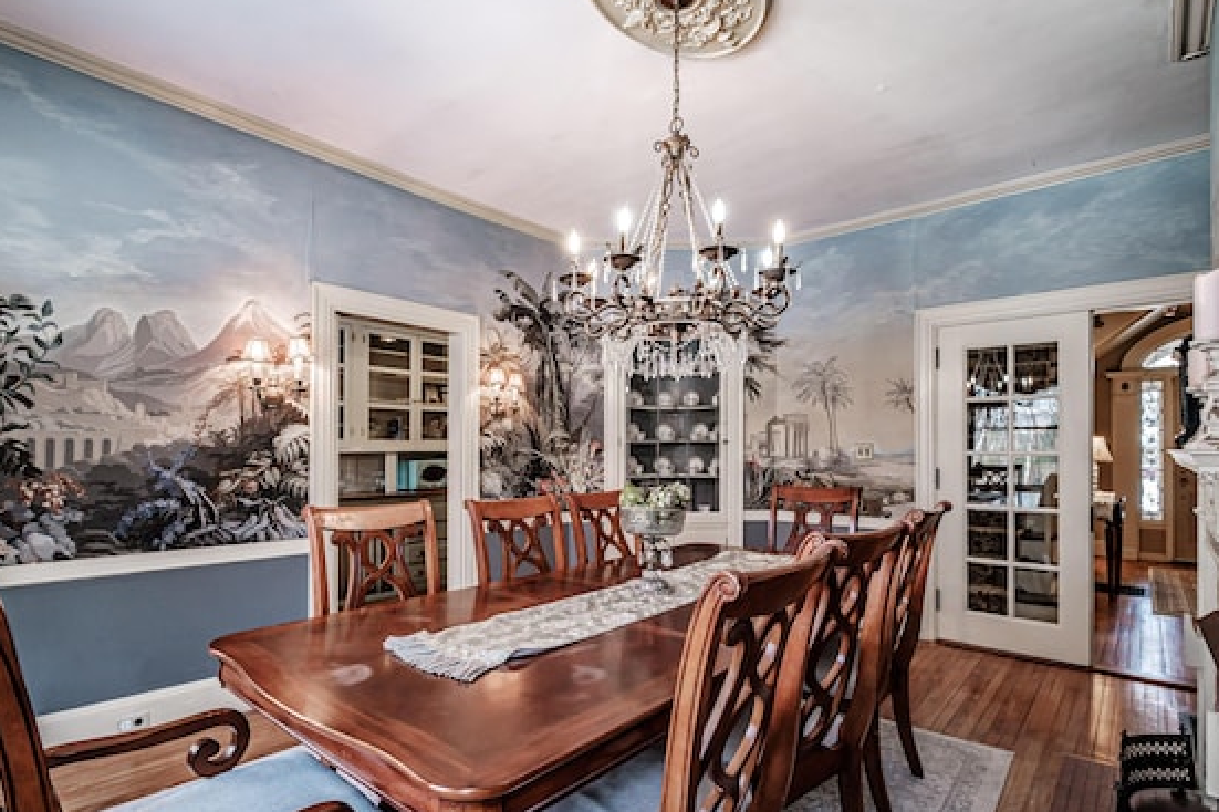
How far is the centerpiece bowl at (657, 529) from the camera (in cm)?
233.8
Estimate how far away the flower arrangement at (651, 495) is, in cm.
235.5
